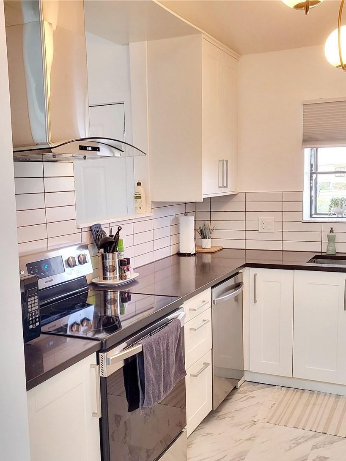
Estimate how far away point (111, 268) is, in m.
2.988
